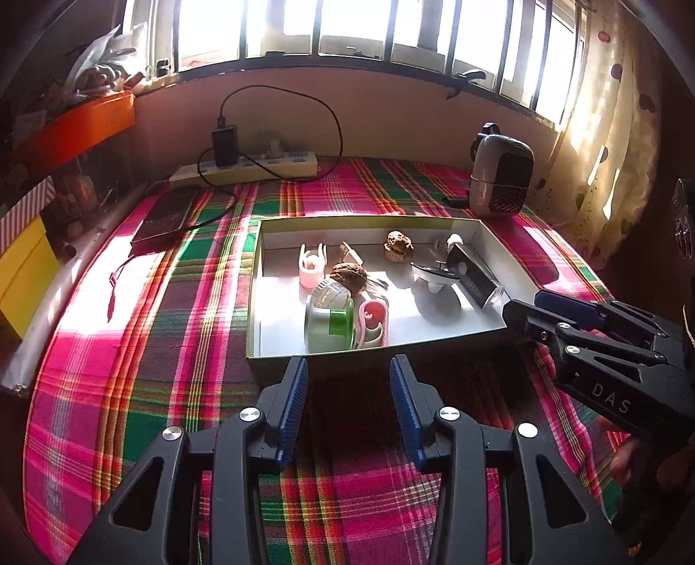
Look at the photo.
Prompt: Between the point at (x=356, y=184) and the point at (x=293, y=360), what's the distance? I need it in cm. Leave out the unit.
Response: 35.1

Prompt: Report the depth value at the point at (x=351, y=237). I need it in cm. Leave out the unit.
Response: 26.6

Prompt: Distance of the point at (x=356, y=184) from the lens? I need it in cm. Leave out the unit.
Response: 39.7

